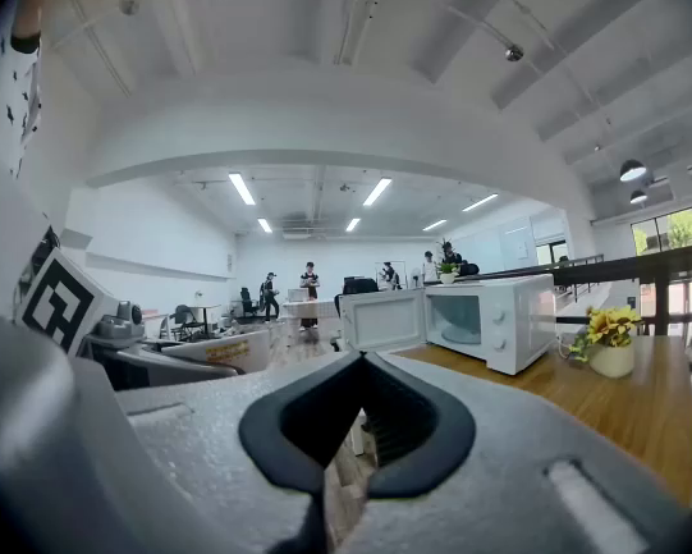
> How far does the spot at (276, 95) lie from the point of view of this shot?
[1] 1.4 meters
[2] 2.4 meters
1
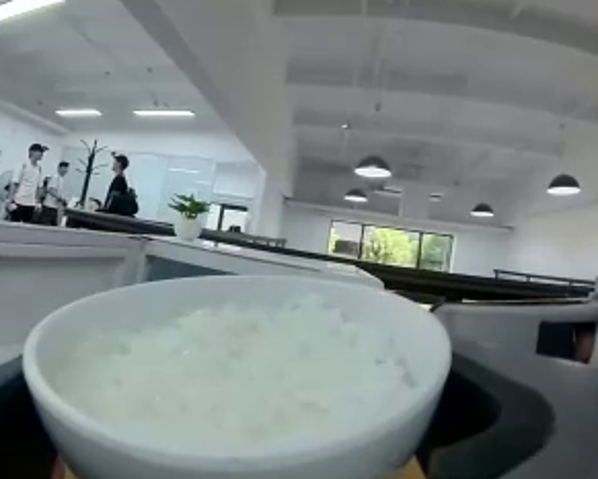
> How far does the spot at (494, 35) lie from the point of view of this shot?
[1] 3.0 meters
[2] 10.5 meters
[3] 5.7 meters
1
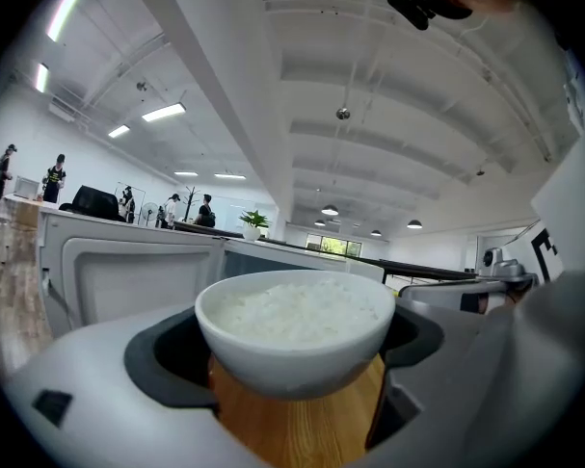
> How far does the spot at (404, 146) lie from the point of view of this shot?
[1] 2.7 meters
[2] 1.0 meters
[3] 1.7 meters
1
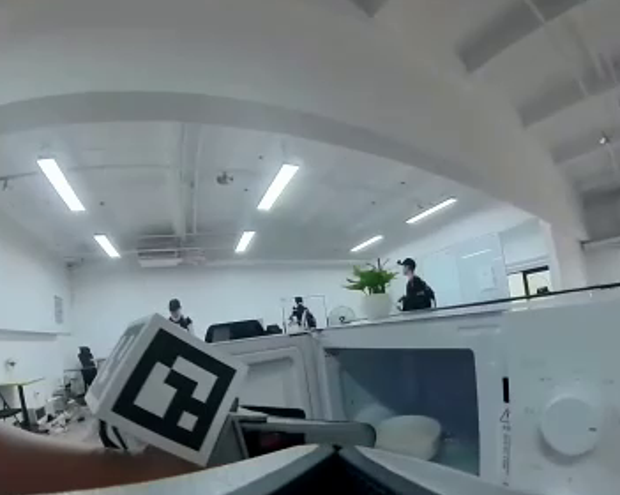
> How far does the spot at (521, 207) lie from the point of view of this shot?
[1] 2.7 meters
[2] 1.7 meters
1
